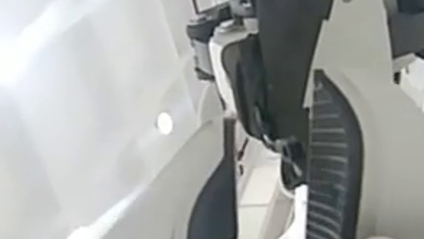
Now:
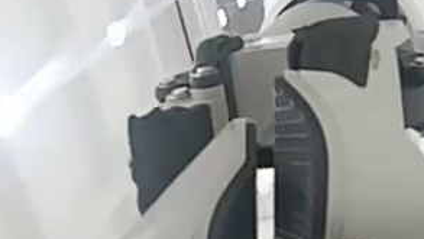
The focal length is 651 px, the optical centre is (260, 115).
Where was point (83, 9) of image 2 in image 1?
out of view
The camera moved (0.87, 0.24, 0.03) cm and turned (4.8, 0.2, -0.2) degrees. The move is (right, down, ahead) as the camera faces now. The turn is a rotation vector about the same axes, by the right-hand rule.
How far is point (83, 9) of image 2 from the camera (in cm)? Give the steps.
In image 1: out of view, so can't triangulate
Depth ≈ 608.6 cm
